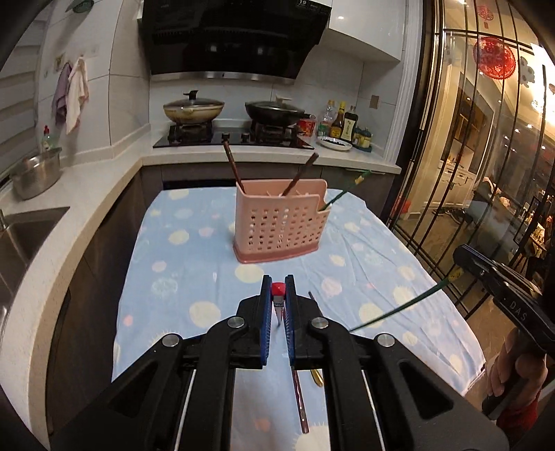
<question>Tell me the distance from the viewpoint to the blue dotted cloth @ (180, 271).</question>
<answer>0.362 m</answer>
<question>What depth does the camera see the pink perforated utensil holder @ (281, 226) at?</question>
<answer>0.387 m</answer>
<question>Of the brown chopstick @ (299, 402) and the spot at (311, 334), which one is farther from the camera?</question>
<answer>The brown chopstick @ (299, 402)</answer>
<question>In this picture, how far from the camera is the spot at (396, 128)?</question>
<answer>1.042 m</answer>
